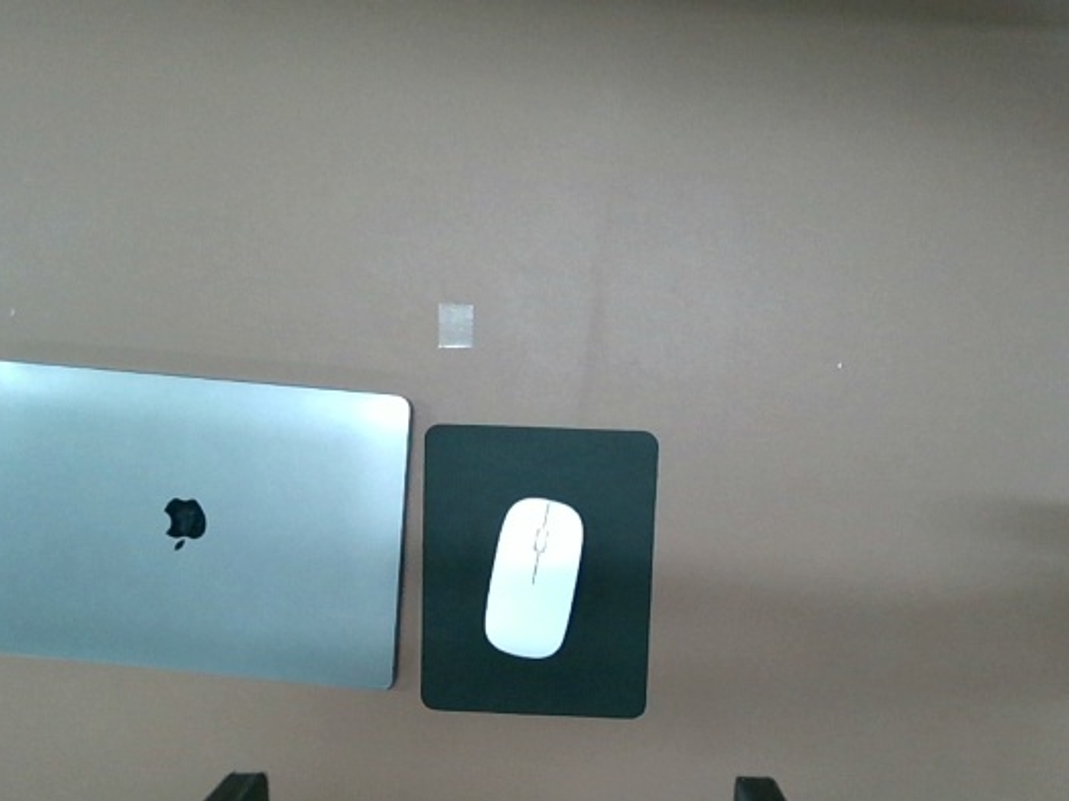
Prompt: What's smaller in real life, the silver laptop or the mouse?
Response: the mouse

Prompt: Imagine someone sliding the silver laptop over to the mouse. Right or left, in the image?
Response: right

